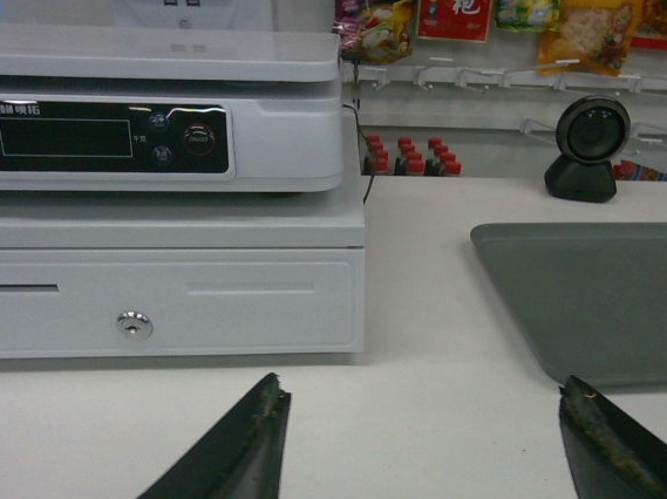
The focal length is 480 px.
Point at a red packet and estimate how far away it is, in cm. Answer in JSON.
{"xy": [448, 18], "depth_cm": 98.2}
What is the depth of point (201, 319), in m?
0.30
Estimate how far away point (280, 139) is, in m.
0.26
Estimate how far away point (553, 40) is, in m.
1.01
